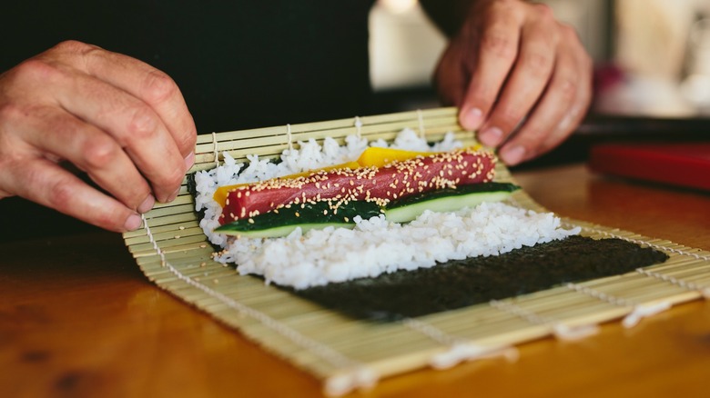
1. Please tell me the depth of the yellow pickled radish seen at (361, 161) as seen from the camera.
approx. 670 millimeters
2. Let me know the depth of the red object seen at (361, 182).
approx. 639 millimeters
3. What does the red object seen at (361, 182) measure across?
approx. 18 millimeters
4. Please estimate the real-world length of the green vegetable seen at (365, 210), taking its longest visible dimension.
approx. 182 millimeters
5. What is the real-world size of the red object seen at (361, 182) at its longest?
approx. 166 millimeters
6. What does the sushi rice measure lengthwise?
approx. 214 millimeters
